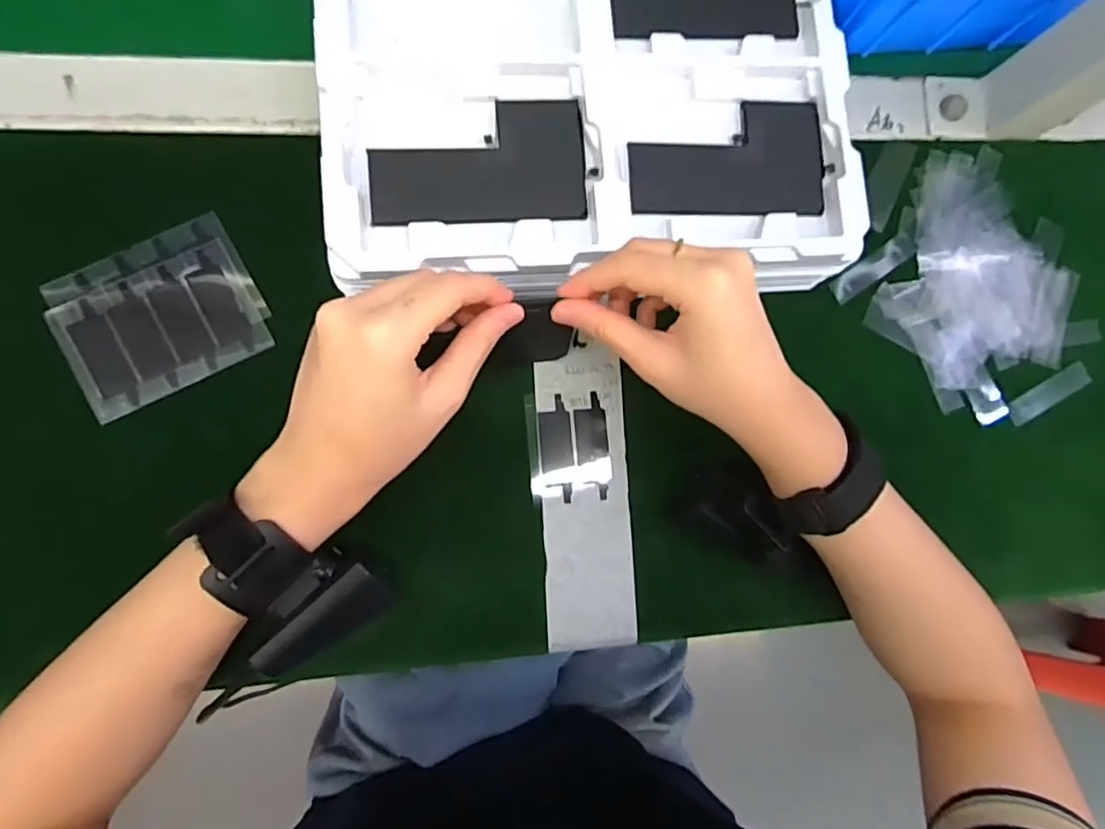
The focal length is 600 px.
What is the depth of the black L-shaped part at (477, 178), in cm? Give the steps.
Opposite edges: (367, 166), (585, 159)
Physical size ≈ 10.8 cm
Size in the image = √((585 − 367)² + (166 − 159)²) = 218 px
Depth = focal length × physical size ÷ size in the image = 600 × 10.8 ÷ 218 = 29.7 cm
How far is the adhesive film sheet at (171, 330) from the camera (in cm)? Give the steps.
Opposite edges: (66, 361), (250, 275)
Physical size ≈ 10.7 cm
Size in the image = √((250 − 66)² + (361 − 275)²) = 203 px
Depth = focal length × physical size ÷ size in the image = 600 × 10.7 ÷ 203 = 31.6 cm
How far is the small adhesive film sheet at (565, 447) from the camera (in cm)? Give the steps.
Opposite edges: (562, 401), (563, 501)
Physical size ≈ 5.7 cm
Size in the image = √((563 − 562)² + (501 − 401)²) = 100 px
Depth = focal length × physical size ÷ size in the image = 600 × 5.7 ÷ 100 = 34.2 cm
